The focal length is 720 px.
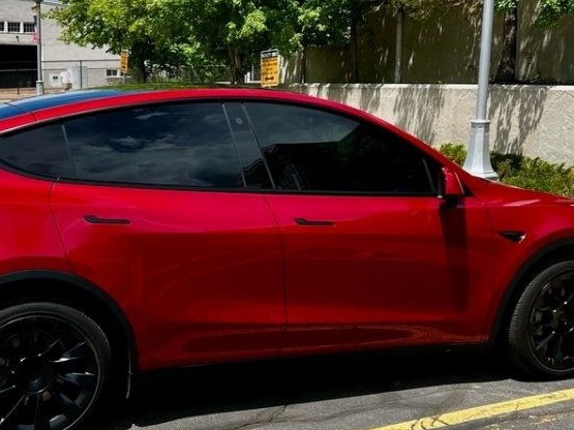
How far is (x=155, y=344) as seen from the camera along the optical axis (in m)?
3.29

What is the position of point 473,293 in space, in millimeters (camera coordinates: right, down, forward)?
(971, 407, 3930)

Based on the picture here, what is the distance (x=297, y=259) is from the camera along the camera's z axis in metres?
3.47

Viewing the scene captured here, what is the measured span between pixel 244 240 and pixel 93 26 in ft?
75.5

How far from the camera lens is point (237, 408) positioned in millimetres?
3736

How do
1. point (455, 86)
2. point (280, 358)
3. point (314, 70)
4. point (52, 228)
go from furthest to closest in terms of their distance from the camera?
1. point (314, 70)
2. point (455, 86)
3. point (280, 358)
4. point (52, 228)

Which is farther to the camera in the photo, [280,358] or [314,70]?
[314,70]

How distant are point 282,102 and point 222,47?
13.4m

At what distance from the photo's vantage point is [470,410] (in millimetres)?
3842

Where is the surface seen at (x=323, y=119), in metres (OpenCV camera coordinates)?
(0.19, -0.50, 3.73)

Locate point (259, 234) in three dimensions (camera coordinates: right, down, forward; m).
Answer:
(-0.13, 0.09, 3.40)

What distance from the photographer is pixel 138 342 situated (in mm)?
3255

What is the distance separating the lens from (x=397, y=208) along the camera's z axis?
3748 mm

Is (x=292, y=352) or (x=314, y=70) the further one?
(x=314, y=70)

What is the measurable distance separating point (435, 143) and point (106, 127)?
32.4 ft

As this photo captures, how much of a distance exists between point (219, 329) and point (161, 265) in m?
0.43

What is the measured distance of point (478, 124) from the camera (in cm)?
849

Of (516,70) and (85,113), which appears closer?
(85,113)

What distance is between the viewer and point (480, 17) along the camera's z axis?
14.2m

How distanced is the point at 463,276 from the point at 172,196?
162cm

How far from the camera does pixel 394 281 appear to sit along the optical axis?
12.2 ft

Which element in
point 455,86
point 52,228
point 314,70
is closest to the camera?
point 52,228

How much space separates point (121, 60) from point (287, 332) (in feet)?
59.6
